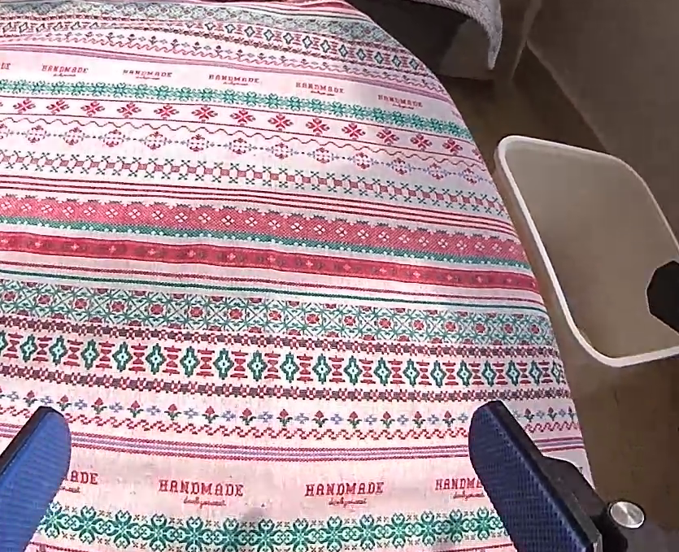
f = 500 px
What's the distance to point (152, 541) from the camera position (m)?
0.203
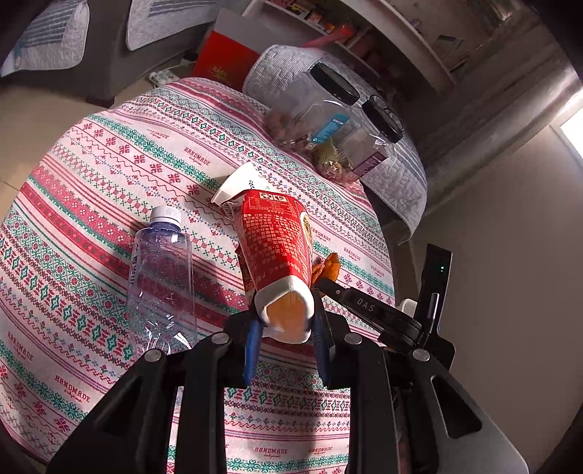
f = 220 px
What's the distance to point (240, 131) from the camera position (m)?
0.334
